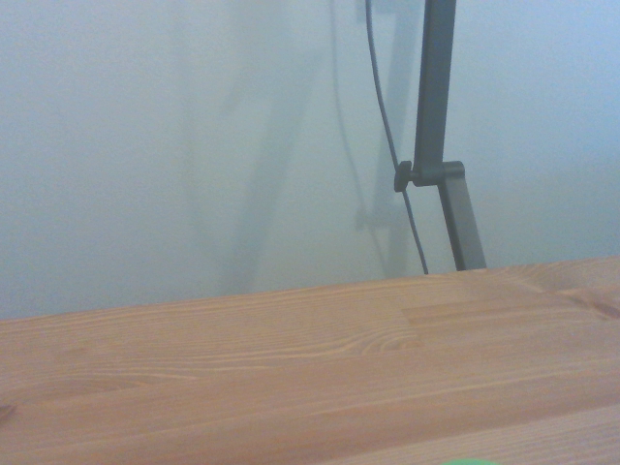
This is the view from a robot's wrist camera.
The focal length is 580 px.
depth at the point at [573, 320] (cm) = 49.0
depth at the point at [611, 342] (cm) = 46.9
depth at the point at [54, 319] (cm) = 43.7
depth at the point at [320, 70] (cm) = 75.7
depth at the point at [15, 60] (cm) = 66.0
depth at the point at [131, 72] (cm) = 69.7
